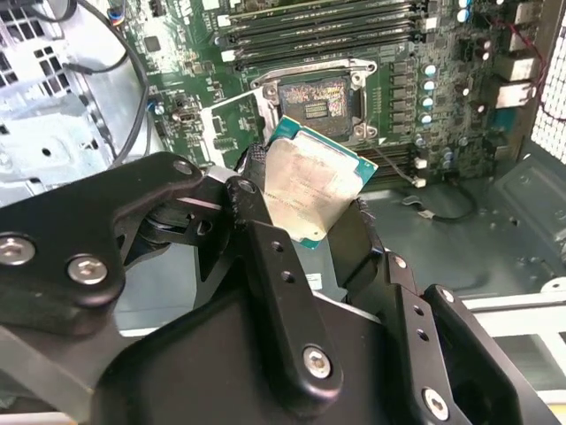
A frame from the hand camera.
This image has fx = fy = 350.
1. Distance of the cpu cover near [267, 108] from the lens, in centimetres?
Around 29.3cm.
2. What's the camera's distance to point [271, 104], in centimetres?
Around 29.3cm.
3. What is the Euclidean distance between point [302, 364] and the cpu cover near [267, 108], in centimetres?
Around 25.9cm.
4. How far off is point [302, 364] from whoever took this picture, in centimetres?
Around 6.0cm.
5. Distance of point [361, 244] from the lens, in centimetres?
Around 13.1cm.
6. Estimate the distance from the camera to point [41, 33]. Report lengths in centimetres.
Around 27.1cm.
